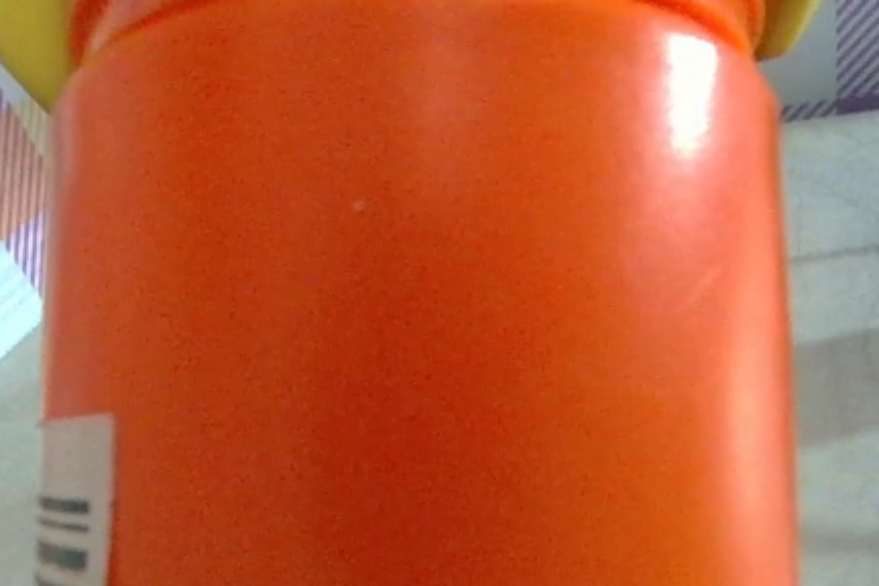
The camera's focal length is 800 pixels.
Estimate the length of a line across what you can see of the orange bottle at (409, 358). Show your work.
Physical span ~ 5.0 cm
Edges: (47, 358), (786, 358)
Span in the image = 786 - 47 = 739 px
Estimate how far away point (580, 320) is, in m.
0.046
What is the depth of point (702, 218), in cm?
5.0
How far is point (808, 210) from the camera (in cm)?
51.0
